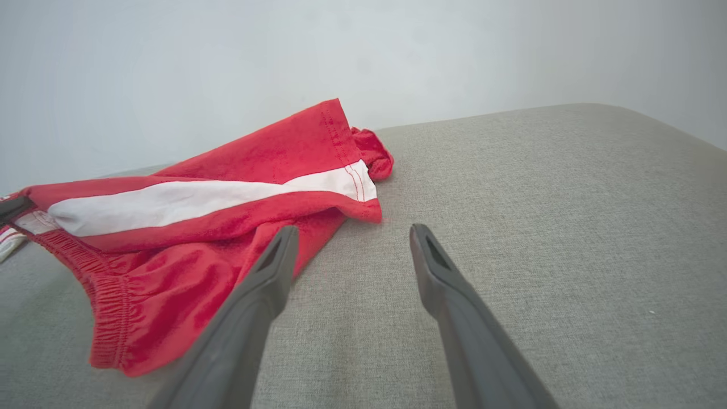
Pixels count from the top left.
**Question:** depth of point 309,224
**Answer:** About 22.7 centimetres.

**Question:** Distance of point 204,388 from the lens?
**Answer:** About 5.4 centimetres.

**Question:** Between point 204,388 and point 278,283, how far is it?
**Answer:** About 3.5 centimetres.

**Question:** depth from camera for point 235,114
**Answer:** About 60.4 centimetres.

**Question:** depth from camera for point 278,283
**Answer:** About 8.5 centimetres.

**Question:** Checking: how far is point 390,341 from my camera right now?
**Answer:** About 16.5 centimetres.

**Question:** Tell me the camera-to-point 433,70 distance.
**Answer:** About 53.4 centimetres.

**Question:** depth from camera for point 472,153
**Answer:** About 30.5 centimetres.

